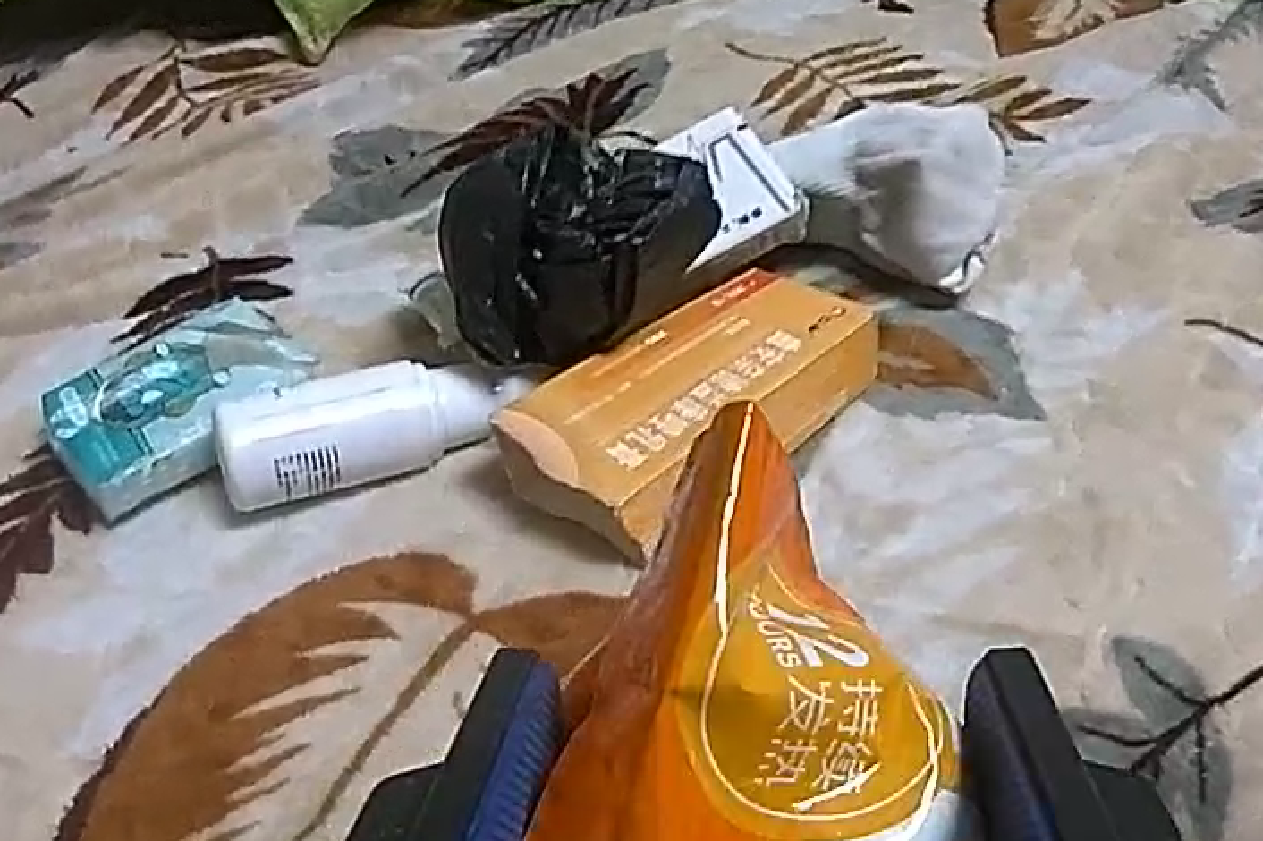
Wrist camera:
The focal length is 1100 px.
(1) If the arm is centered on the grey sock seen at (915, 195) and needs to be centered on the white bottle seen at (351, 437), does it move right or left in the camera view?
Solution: left
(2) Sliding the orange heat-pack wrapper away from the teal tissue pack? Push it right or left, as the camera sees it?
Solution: right
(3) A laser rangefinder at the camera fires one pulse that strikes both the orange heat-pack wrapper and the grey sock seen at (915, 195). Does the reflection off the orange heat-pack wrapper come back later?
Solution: no
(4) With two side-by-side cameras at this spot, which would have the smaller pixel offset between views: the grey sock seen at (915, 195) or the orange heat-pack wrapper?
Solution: the grey sock
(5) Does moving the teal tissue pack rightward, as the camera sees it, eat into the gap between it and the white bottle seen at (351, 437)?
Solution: yes
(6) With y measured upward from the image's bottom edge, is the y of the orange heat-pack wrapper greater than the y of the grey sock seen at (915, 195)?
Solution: no
